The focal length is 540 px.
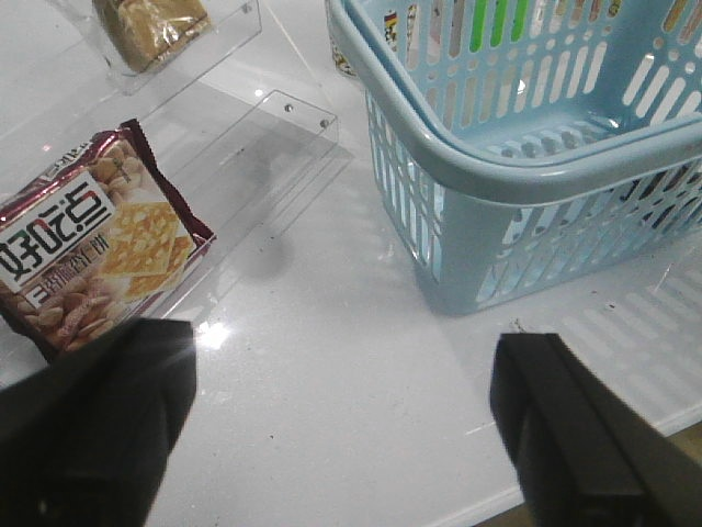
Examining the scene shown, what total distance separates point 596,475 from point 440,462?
0.982 feet

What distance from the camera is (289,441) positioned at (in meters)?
0.357

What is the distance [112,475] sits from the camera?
7.0 centimetres

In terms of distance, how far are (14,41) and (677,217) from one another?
0.732m

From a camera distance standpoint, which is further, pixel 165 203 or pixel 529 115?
pixel 529 115

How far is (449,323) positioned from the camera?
16.04 inches

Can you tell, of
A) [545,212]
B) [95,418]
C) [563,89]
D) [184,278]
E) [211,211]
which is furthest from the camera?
[563,89]

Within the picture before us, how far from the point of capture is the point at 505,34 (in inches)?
17.94

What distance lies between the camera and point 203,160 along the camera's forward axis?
1.725 feet

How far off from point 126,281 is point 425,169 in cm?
23.4

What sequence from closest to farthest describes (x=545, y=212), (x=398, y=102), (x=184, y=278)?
(x=398, y=102) < (x=545, y=212) < (x=184, y=278)

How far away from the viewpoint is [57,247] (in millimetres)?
339

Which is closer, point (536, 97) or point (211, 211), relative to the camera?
point (211, 211)

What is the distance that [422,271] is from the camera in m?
0.427

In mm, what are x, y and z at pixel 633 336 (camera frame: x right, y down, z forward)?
(206, 71, 396)

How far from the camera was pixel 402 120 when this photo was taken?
0.280 meters

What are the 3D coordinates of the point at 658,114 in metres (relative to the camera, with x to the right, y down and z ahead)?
(0.277, -0.112, 0.490)

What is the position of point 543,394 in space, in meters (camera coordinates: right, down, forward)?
(0.031, 0.025, 0.087)

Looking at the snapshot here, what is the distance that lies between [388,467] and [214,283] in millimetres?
196

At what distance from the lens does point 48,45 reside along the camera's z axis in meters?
0.648

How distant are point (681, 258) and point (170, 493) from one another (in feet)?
1.365

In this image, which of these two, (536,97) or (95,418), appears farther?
(536,97)

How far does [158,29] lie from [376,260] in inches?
9.79
